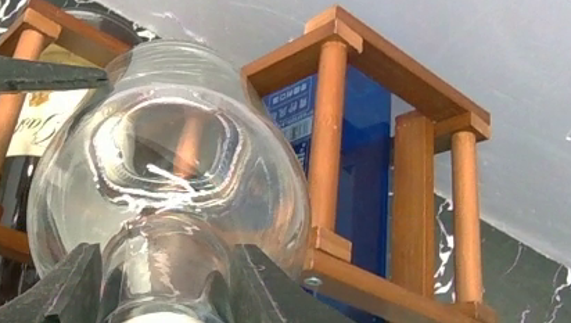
Compare the depth of the spot at pixel (316, 27) and the spot at pixel (164, 198). Which is farther?
The spot at pixel (316, 27).
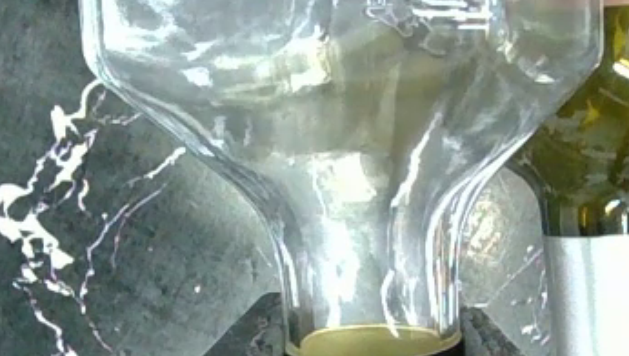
Compare the depth of the spot at pixel (486, 64) and the spot at pixel (146, 247). Which is farther?
The spot at pixel (146, 247).
